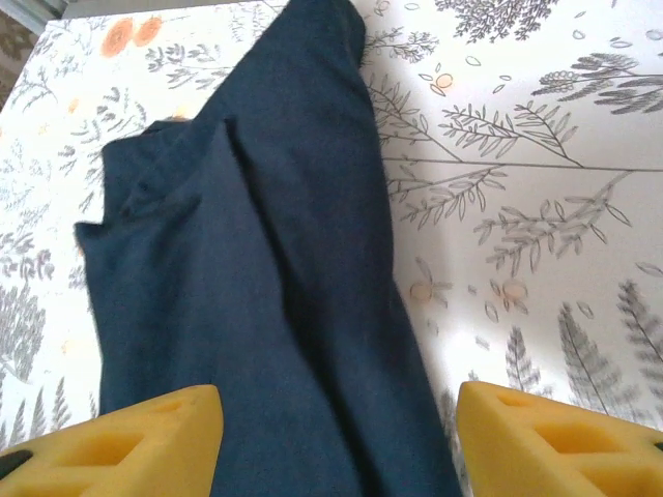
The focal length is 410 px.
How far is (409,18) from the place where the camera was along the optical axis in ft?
0.658

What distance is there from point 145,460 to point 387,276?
103 millimetres

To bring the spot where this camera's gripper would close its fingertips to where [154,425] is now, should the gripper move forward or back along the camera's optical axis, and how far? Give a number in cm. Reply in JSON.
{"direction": "back", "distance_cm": 2.2}

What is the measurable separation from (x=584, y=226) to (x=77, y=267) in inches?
11.33

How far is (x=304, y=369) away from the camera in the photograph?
14.1cm

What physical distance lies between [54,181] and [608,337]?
1.200 feet

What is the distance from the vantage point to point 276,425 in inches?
5.62

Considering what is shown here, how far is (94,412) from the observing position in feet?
0.722

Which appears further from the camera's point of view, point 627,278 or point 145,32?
point 145,32

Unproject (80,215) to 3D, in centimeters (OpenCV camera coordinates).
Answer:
(-17.9, -2.3, 28.2)

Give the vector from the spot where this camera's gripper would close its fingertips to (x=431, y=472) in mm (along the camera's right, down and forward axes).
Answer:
(30, 36, 34)

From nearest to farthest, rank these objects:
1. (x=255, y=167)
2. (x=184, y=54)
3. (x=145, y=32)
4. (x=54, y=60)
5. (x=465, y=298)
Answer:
(x=465, y=298) < (x=255, y=167) < (x=184, y=54) < (x=145, y=32) < (x=54, y=60)

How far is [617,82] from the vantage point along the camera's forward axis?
0.148 meters

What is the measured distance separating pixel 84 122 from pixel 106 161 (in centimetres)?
8.9

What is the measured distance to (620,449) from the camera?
0.203 feet

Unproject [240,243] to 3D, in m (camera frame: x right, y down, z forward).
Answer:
(-0.040, -0.002, 0.173)

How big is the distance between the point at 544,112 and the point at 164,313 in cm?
18.7

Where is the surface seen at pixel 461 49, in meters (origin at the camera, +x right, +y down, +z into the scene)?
(0.058, -0.090, 0.182)

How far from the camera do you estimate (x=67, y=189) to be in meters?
0.299

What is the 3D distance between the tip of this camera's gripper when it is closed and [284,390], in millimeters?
55

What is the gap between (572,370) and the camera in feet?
0.424

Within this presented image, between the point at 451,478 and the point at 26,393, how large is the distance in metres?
0.263

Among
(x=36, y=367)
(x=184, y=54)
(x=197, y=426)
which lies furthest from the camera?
(x=184, y=54)

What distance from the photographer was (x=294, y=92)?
0.578 feet

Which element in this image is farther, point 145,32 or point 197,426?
point 145,32

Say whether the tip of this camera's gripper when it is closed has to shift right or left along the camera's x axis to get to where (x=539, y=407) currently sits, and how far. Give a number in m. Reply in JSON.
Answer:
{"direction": "right", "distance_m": 0.037}

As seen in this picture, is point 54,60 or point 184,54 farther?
point 54,60
